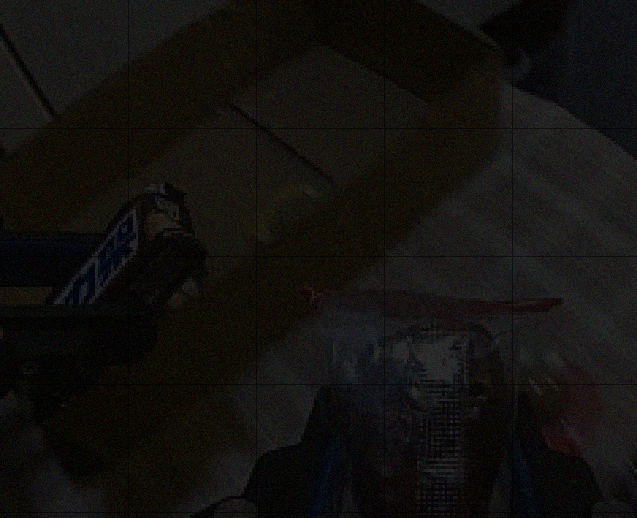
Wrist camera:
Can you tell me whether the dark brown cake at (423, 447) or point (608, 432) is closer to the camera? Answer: dark brown cake at (423, 447)
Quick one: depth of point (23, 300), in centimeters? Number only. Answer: 26.6
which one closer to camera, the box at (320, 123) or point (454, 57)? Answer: point (454, 57)
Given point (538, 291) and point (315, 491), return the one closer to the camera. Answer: point (315, 491)
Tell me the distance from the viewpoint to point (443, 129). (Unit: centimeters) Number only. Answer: 23.4
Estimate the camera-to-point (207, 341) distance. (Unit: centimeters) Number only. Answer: 21.9
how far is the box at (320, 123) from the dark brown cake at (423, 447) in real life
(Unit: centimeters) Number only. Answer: 25.6
